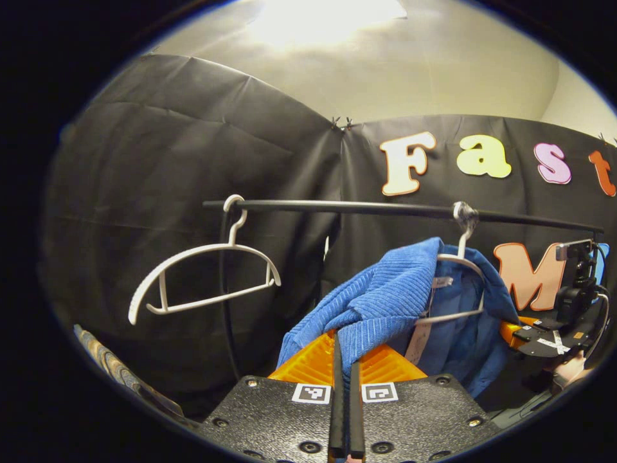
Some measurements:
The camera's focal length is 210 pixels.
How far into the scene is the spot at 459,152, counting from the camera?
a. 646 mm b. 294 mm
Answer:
a
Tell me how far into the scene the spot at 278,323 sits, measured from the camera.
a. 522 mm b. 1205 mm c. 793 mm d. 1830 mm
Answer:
c
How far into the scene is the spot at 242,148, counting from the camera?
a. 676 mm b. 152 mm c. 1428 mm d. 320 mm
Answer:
a
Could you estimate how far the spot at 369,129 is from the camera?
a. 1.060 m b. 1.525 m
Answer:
a
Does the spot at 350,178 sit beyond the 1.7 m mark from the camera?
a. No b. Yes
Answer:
a
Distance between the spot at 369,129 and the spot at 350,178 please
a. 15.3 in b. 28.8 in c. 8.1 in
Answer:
a
